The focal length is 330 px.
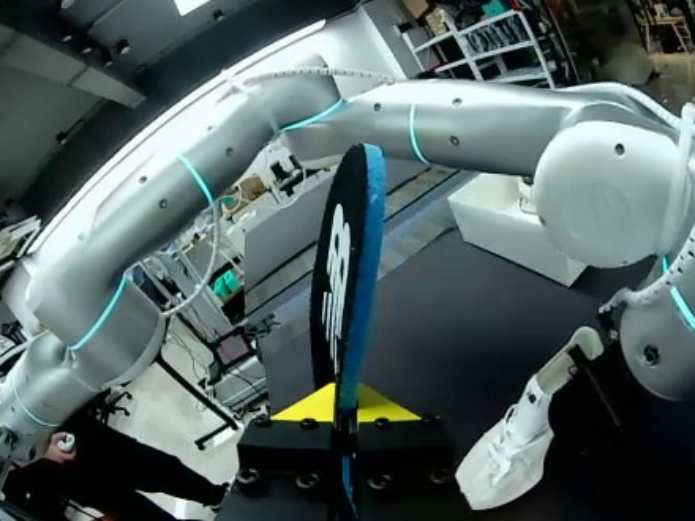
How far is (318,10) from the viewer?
380.5 cm

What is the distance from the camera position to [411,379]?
2.015 feet

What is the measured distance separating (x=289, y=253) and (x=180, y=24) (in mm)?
3717

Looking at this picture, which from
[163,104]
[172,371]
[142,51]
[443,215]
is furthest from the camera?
[163,104]

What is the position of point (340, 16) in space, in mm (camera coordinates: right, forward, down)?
(-105, 3937, -3604)

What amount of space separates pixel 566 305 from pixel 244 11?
5068 mm

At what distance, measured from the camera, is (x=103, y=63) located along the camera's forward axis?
2.265 metres

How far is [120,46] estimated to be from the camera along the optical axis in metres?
2.455

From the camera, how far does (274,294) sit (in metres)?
1.316

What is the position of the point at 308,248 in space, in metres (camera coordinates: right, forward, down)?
(-0.177, 1.519, -0.055)

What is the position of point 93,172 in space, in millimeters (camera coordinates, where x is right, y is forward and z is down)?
(-3669, 3655, -1281)

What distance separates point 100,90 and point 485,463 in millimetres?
4189

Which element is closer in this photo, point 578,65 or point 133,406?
point 578,65

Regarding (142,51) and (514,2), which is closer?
(514,2)

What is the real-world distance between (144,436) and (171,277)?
179.1cm

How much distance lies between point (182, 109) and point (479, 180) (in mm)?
4394

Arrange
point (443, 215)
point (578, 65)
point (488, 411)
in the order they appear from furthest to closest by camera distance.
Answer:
point (578, 65) > point (443, 215) > point (488, 411)

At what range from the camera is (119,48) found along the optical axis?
2460 mm

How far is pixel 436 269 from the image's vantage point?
2.846 ft

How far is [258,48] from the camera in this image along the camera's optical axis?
382.1cm

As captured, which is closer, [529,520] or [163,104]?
[529,520]

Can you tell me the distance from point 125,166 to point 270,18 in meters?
2.938

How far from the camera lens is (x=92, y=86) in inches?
90.05
